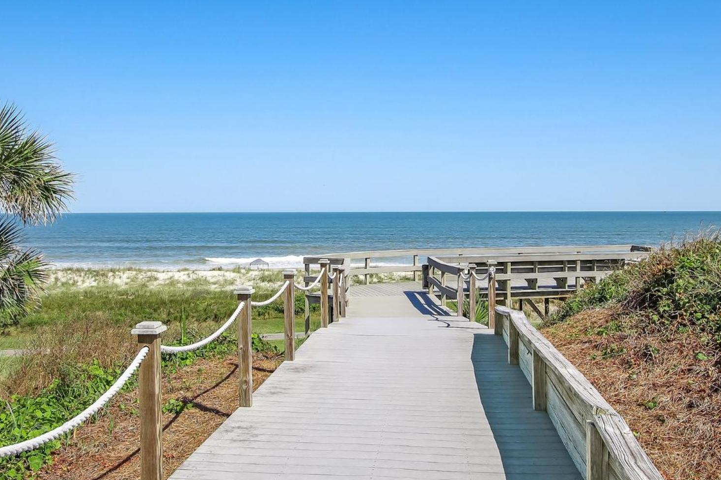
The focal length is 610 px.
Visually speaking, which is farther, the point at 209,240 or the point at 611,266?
the point at 209,240

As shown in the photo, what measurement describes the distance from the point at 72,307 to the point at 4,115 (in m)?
12.9

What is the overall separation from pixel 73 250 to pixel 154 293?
145 feet

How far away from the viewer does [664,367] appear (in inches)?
238

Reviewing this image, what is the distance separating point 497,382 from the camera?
24.2ft

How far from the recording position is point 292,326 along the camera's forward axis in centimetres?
847

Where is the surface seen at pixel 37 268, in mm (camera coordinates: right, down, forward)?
(-5354, 473, 10166)

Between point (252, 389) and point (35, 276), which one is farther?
point (35, 276)

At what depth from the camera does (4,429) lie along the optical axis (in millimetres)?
5769

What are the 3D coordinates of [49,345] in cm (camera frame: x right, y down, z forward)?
(-486, 165, 965)

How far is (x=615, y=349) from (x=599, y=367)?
0.48 m

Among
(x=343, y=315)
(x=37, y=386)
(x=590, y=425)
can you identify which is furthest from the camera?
(x=343, y=315)

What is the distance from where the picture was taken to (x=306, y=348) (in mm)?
9433

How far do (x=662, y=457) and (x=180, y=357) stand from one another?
6.83 meters

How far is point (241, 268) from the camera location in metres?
40.0

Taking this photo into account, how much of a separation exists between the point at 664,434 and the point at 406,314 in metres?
9.48

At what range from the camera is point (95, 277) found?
3556 cm

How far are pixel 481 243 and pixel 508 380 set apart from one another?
60.6 m

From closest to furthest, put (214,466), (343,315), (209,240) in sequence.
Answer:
(214,466), (343,315), (209,240)

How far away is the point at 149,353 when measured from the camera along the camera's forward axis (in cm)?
422

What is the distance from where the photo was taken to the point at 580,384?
15.1ft

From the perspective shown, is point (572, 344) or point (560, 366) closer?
point (560, 366)

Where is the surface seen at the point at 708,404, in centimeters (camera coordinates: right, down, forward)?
(286, 135, 507)
